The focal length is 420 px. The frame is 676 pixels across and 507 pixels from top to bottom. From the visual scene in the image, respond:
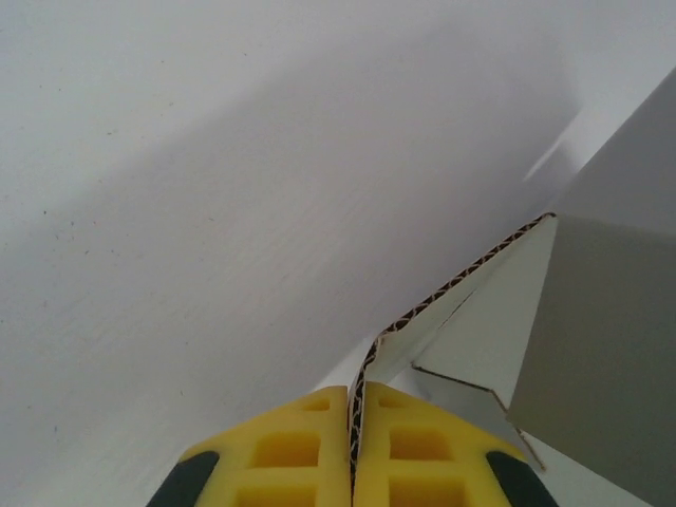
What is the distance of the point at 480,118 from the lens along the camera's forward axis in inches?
9.85

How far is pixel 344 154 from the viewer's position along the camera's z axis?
20.3 centimetres

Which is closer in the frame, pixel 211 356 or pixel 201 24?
pixel 211 356

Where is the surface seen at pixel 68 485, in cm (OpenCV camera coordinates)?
(-8.4, 7.3, 13.0)

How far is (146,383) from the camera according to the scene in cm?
14.5

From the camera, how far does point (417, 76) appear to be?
0.780 feet

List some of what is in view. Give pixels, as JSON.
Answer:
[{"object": "paper box", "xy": [592, 317]}]

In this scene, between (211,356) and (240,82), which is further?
(240,82)

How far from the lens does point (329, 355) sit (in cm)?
17.5

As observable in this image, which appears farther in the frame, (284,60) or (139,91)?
(284,60)

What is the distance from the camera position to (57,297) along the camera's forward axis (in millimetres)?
141

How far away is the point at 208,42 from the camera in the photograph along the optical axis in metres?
0.19

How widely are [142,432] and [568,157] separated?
28.9 cm

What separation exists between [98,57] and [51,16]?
0.02 meters

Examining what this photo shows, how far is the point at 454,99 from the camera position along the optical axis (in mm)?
246

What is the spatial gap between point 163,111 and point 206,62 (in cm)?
3.3

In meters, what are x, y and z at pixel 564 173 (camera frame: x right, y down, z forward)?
(0.151, -0.052, 0.269)

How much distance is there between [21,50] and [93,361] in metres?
0.12
